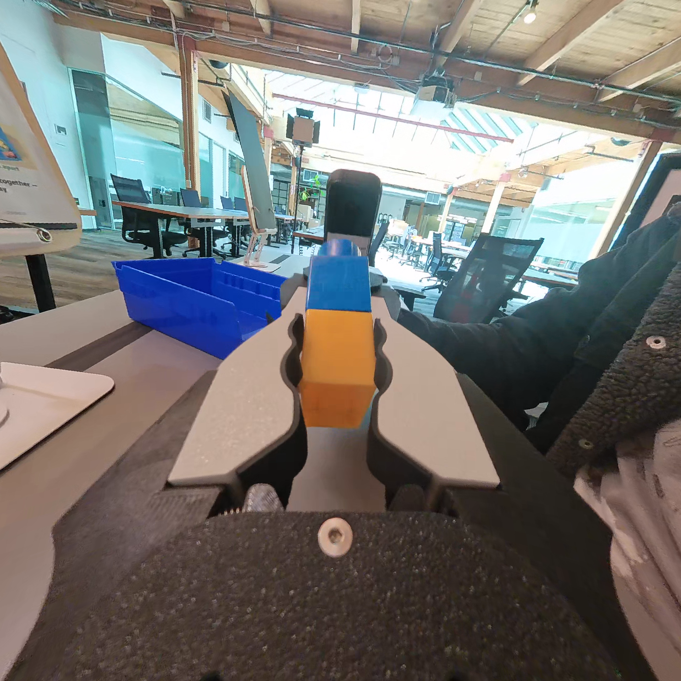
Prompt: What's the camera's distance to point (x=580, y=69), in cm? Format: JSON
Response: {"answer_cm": 381.4}

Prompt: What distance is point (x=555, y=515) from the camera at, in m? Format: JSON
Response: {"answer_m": 0.056}

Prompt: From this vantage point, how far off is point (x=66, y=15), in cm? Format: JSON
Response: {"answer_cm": 396.4}

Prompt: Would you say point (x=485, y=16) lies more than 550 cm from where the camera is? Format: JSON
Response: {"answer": false}

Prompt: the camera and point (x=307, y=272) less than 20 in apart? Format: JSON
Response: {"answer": true}

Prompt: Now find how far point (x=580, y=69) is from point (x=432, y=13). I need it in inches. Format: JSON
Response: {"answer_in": 85.7}

